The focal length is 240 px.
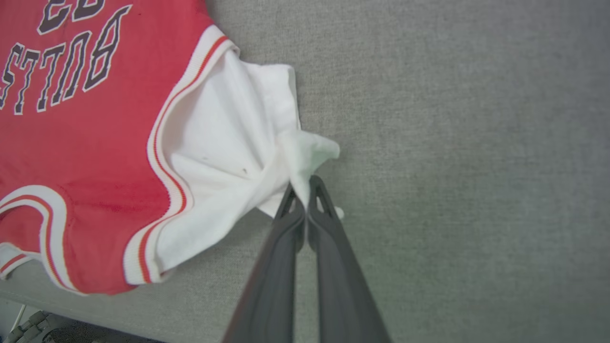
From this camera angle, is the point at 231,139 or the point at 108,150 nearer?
the point at 231,139

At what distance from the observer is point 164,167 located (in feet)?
0.449

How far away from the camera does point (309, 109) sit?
0.134 metres

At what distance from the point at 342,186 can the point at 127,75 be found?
16.5 cm

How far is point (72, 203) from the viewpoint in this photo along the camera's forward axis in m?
0.153

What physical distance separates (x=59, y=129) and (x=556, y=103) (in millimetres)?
317

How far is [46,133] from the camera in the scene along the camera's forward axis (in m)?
0.168

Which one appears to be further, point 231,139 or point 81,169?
point 81,169

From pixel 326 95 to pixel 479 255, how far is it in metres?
0.113

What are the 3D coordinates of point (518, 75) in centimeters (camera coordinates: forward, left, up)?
(11.2, -10.8, 4.7)

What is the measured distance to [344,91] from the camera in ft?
0.427

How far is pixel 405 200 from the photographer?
0.119 meters

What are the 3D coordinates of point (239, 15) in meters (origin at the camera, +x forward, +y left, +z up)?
(0.151, 0.042, 0.100)

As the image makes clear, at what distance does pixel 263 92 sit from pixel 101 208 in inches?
5.22

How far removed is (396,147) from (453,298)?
78 mm

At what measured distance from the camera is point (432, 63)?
0.401ft

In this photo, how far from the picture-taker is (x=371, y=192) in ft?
0.395

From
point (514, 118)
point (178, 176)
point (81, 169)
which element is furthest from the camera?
point (81, 169)

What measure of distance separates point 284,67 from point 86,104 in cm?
15.3

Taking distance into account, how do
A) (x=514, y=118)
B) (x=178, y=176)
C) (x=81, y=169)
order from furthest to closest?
(x=81, y=169)
(x=178, y=176)
(x=514, y=118)

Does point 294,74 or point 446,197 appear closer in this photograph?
point 446,197

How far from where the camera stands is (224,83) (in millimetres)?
139

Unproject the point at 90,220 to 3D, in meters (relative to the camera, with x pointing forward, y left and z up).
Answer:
(0.146, 0.139, -0.034)
